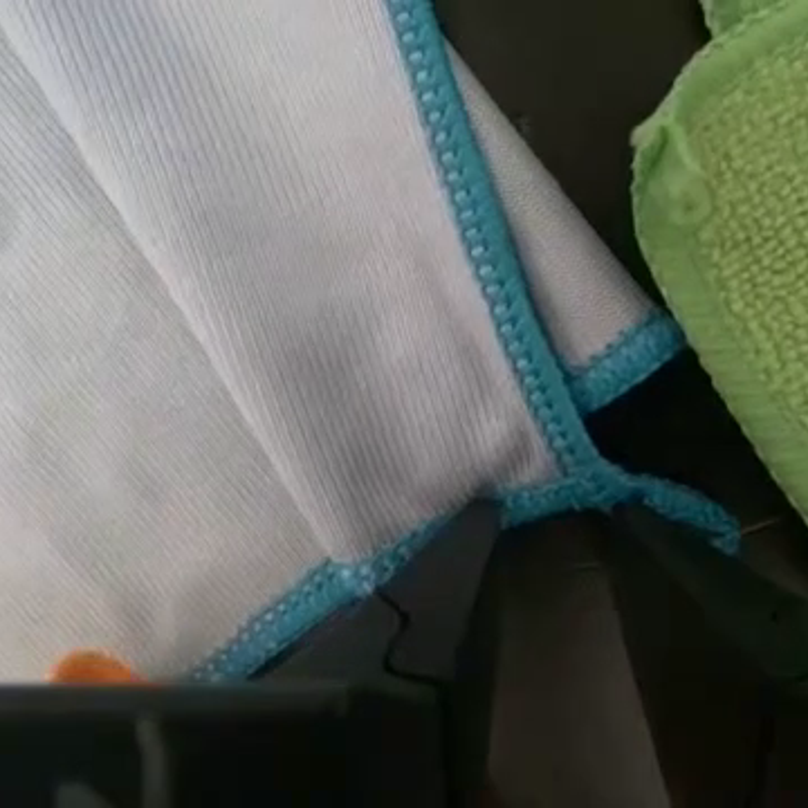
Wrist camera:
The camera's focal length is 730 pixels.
Q: Is the towel near (167, 281) to the gripper's left or to its right?
A: Left
Q: For pointing straight at the towel near (167, 281), is the needed shift up or down in the camera frame?
A: Up
